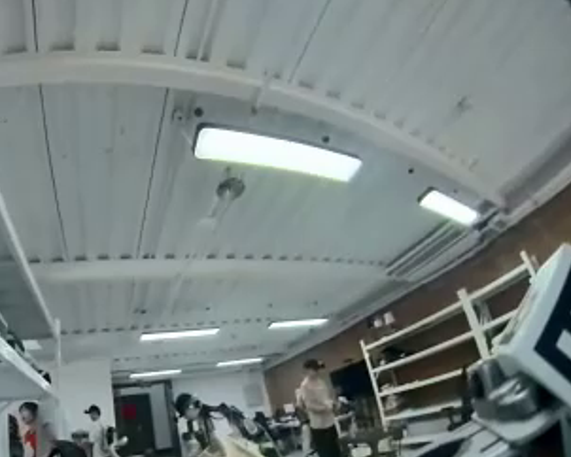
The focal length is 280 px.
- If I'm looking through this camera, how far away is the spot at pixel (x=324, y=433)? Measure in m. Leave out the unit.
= 2.92
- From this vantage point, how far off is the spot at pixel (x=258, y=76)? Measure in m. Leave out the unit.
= 1.76
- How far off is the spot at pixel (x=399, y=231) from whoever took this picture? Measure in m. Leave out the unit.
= 4.08
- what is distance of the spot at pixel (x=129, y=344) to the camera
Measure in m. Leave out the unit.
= 3.97
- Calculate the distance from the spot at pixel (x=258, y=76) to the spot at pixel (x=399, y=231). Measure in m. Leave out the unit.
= 2.97
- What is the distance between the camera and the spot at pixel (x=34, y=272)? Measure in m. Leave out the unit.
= 1.95
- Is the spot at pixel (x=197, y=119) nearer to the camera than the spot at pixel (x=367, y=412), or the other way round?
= spot at pixel (x=197, y=119)
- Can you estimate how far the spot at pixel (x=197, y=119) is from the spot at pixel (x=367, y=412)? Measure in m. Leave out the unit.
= 5.41
